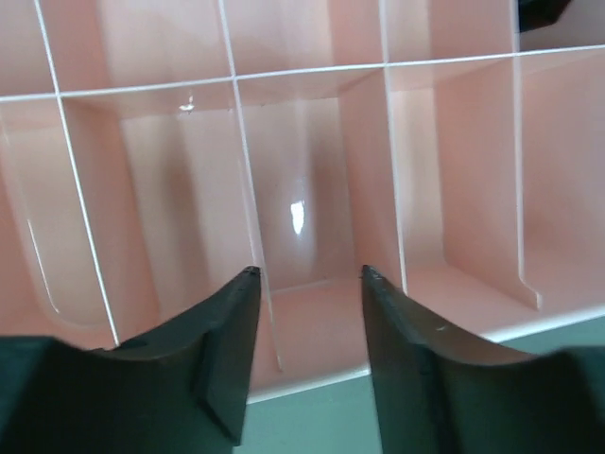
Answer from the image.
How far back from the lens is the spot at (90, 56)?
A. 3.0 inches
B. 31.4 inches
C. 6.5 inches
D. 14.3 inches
C
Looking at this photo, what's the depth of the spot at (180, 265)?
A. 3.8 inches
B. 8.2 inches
B
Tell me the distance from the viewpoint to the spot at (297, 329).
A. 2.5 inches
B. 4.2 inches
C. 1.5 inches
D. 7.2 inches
D
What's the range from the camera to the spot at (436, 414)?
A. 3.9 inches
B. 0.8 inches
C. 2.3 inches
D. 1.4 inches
C
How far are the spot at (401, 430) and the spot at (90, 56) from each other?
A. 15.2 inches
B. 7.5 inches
B
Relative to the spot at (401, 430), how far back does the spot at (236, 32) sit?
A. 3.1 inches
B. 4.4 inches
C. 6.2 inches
B
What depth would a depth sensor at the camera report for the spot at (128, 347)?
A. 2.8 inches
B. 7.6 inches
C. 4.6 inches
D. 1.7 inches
A
